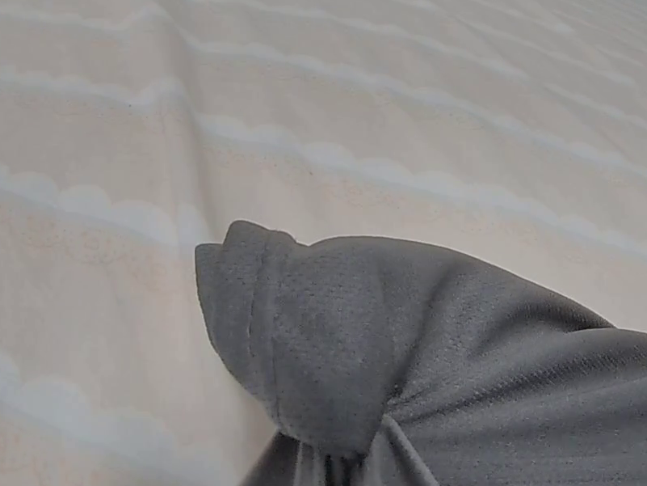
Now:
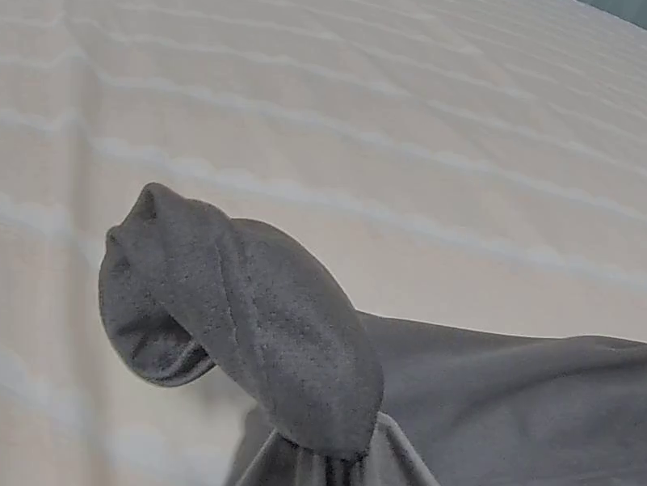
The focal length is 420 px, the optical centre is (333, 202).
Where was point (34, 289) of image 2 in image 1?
[164, 326]
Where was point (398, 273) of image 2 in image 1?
[577, 284]
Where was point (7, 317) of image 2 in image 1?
[132, 368]
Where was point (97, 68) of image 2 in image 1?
[181, 30]
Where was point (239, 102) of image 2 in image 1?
[359, 76]
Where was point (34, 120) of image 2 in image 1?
[115, 91]
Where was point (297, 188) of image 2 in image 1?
[454, 182]
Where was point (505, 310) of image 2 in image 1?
out of view
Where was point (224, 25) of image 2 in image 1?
out of view
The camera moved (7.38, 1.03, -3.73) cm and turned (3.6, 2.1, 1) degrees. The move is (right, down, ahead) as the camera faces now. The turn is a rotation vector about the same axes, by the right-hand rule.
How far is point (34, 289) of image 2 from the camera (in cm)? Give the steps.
Match in image 1: (164, 326)
Lens distortion: too large to triangulate
Estimated depth ~ 16.1 cm
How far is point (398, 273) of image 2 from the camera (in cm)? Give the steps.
Match in image 1: (577, 284)
Lens distortion: too large to triangulate
Estimated depth ~ 21.5 cm
